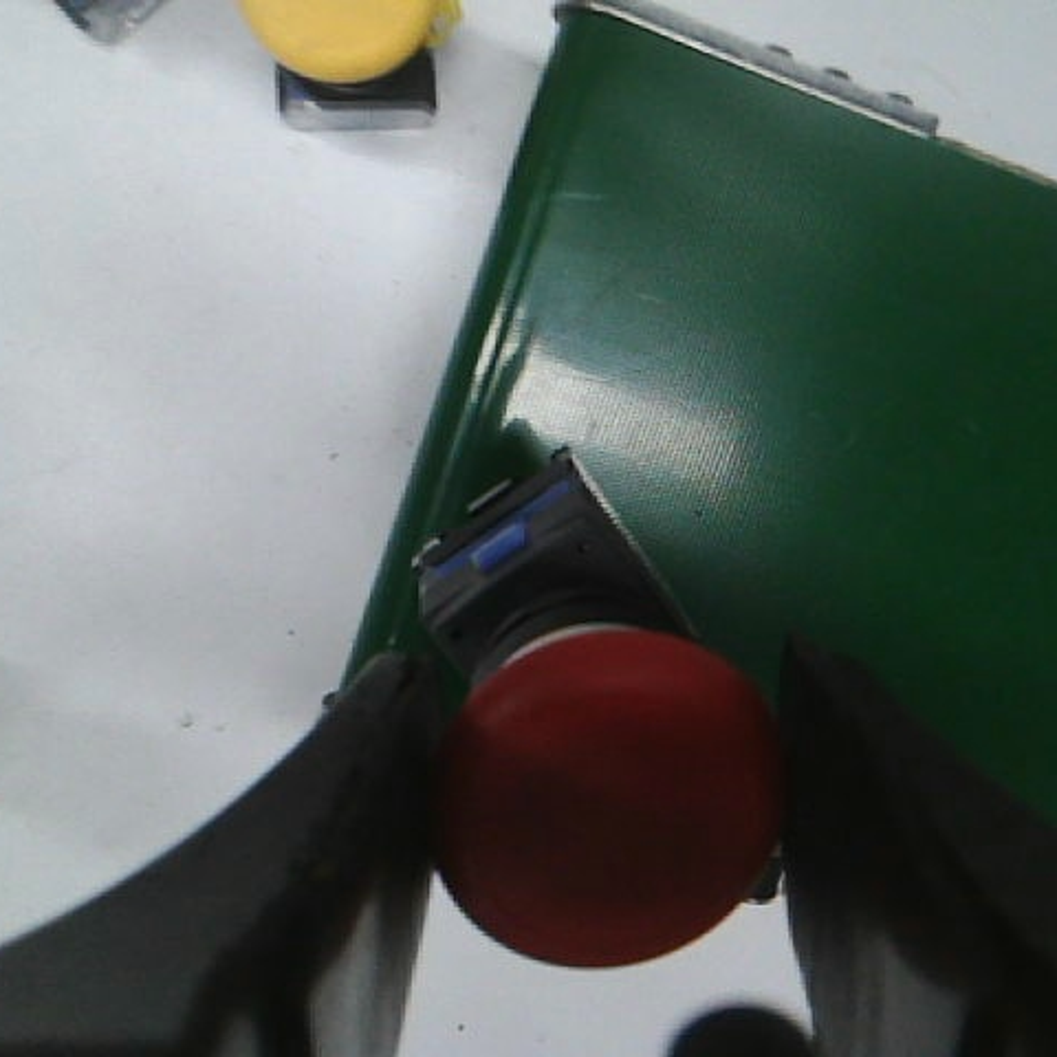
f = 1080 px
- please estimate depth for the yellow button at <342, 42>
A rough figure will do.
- 20 centimetres
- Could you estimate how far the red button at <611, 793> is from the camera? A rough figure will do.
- 11 centimetres
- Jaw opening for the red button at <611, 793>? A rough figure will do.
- 4 centimetres
